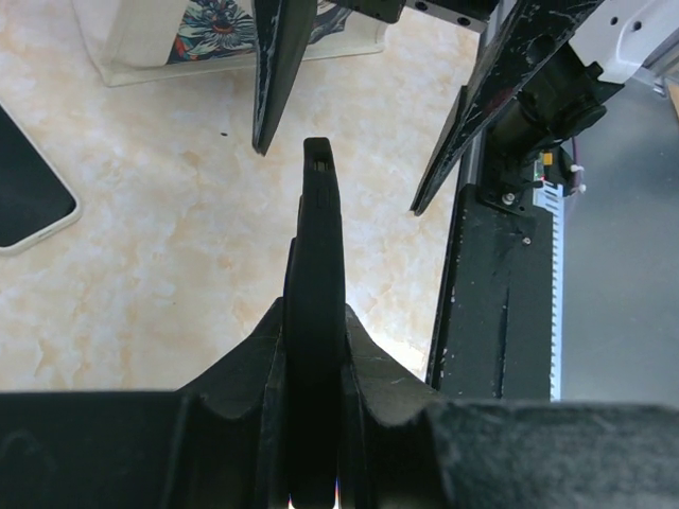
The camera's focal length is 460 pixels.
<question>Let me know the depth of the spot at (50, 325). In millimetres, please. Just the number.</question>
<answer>340</answer>
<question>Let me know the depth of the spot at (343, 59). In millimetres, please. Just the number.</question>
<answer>560</answer>
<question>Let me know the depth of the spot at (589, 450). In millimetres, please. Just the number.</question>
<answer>33</answer>
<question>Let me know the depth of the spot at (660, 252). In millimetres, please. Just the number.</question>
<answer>596</answer>
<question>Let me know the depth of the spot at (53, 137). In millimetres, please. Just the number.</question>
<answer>399</answer>
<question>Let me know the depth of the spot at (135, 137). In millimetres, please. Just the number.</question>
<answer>426</answer>
